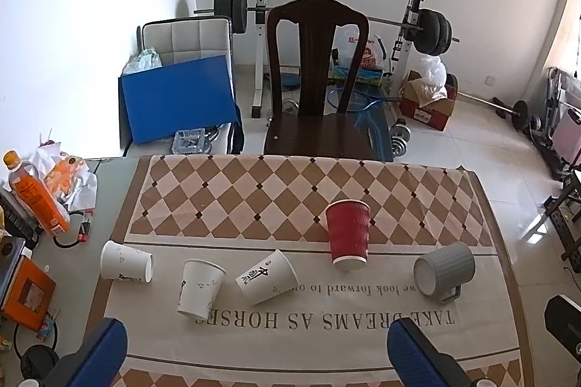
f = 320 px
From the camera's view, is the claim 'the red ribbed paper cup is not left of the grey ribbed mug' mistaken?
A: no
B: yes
B
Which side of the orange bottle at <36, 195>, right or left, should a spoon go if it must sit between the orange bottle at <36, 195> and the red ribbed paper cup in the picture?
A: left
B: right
B
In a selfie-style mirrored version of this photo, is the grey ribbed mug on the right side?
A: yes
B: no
B
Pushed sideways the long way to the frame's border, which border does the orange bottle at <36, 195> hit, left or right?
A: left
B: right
B
